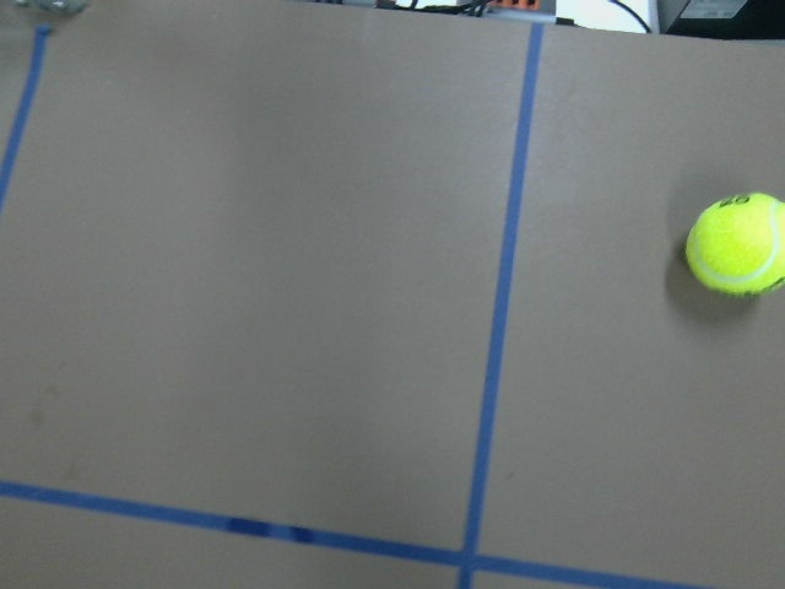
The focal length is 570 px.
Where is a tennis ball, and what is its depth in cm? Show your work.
Location: (734, 242)
Endpoints: (735, 195), (735, 295)
Apparent size = 295 - 195 = 100 px
Actual size: about 6.6 cm
Depth = focal length * actual size / apparent size = 570 * 6.6 / 100 = 37.6 cm
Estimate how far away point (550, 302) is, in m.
0.382
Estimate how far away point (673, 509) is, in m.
0.354
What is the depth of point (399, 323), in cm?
38.4
